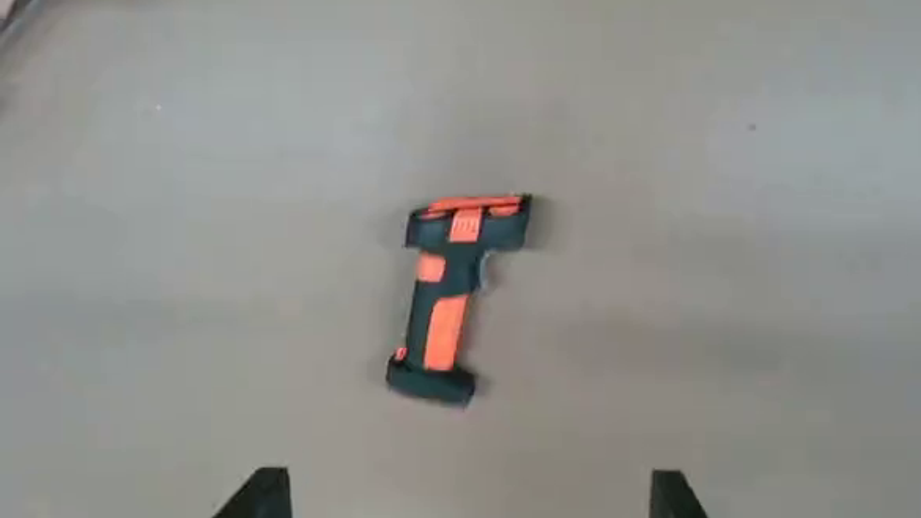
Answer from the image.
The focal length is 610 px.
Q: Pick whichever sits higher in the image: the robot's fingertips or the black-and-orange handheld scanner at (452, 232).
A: The black-and-orange handheld scanner at (452, 232).
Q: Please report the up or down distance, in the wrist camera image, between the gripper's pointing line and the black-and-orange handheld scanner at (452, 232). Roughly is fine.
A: 5 cm up.
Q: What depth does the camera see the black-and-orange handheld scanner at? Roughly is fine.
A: Around 49 cm.
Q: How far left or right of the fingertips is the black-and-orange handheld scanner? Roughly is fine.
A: 4 cm to the left.
